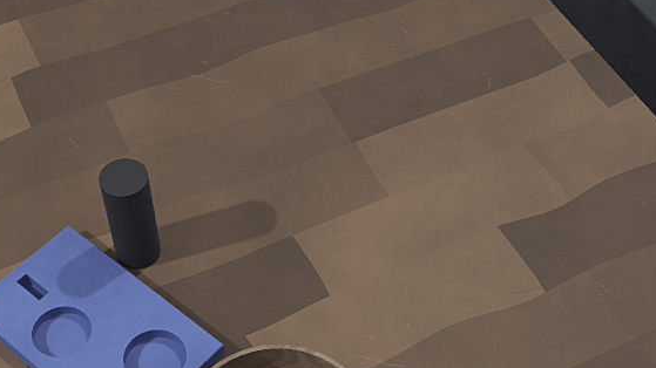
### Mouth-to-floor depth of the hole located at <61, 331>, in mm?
7 mm.

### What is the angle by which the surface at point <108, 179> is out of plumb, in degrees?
90 deg.

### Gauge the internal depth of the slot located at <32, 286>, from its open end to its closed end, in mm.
7 mm.

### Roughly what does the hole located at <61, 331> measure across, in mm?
30 mm.

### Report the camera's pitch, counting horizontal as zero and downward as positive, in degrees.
51 deg.

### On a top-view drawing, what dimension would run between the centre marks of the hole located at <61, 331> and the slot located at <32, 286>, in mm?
32 mm.

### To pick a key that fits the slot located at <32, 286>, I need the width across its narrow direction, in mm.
7 mm.

